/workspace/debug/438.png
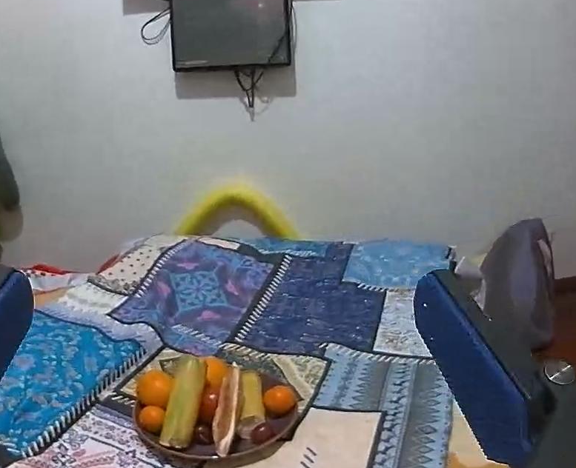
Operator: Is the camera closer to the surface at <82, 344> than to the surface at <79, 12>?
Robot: Yes.
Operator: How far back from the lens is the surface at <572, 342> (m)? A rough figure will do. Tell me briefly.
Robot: The surface at <572, 342> sits about 1.5 meters away.
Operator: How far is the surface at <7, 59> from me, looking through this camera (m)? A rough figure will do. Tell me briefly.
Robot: 1.4 meters or so.
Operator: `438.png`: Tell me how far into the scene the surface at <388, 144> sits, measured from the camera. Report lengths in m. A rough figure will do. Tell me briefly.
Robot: Its depth is about 1.5 meters.
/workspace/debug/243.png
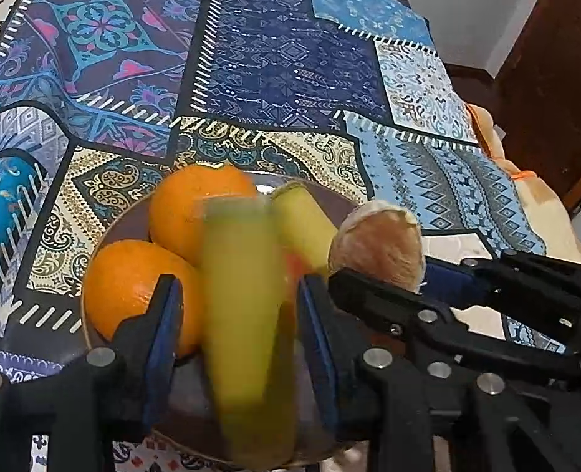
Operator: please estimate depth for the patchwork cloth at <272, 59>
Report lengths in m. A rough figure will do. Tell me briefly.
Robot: Roughly 0.4 meters.
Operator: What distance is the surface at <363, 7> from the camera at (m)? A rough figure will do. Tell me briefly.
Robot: Depth: 0.4 meters.
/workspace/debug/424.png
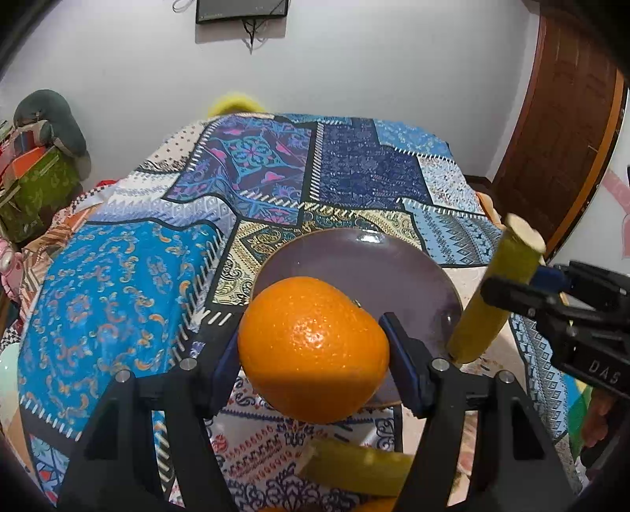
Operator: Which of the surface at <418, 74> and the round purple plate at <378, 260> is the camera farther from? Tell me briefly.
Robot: The surface at <418, 74> is further away.
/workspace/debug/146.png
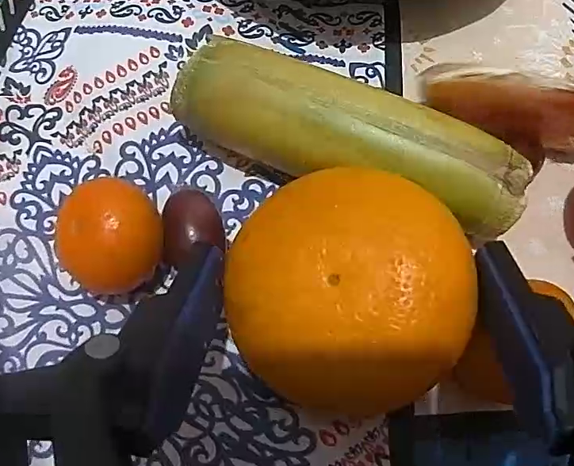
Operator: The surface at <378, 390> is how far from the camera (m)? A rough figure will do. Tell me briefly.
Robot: 0.1 meters or so.
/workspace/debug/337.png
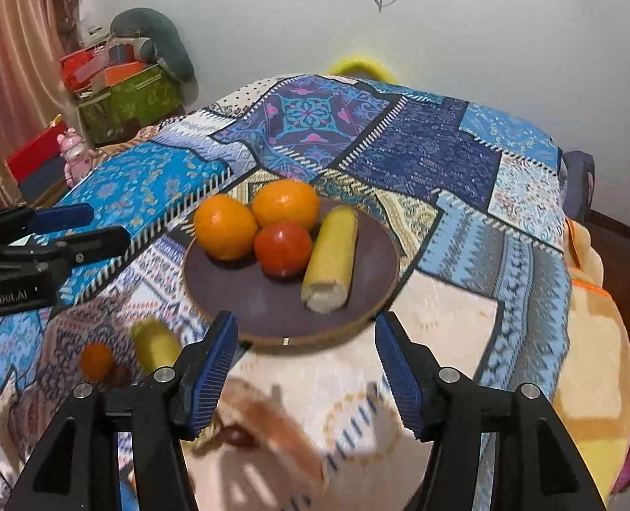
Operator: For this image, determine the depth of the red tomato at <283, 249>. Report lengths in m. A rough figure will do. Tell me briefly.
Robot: I'd say 0.2 meters.
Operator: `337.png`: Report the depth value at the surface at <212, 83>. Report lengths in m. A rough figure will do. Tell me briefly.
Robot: Somewhere near 1.3 meters.
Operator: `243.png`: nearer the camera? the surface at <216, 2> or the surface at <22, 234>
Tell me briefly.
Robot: Going with the surface at <22, 234>.
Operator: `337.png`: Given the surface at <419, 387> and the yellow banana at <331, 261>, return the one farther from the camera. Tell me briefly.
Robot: I think the yellow banana at <331, 261>.
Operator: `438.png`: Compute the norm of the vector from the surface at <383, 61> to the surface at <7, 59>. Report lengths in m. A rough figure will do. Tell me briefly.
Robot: They're about 1.4 meters apart.
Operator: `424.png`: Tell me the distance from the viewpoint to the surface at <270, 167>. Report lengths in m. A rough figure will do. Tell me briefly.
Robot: Roughly 0.4 meters.
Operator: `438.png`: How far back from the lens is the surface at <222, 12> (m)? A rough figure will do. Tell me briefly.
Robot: Estimated at 1.3 meters.
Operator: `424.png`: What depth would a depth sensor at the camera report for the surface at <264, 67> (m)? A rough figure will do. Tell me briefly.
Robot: 0.9 meters from the camera.
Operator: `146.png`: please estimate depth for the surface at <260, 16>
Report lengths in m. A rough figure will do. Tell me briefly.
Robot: The depth is 0.2 meters.
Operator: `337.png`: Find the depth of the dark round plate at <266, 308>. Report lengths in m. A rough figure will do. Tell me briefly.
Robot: 0.2 meters, roughly.
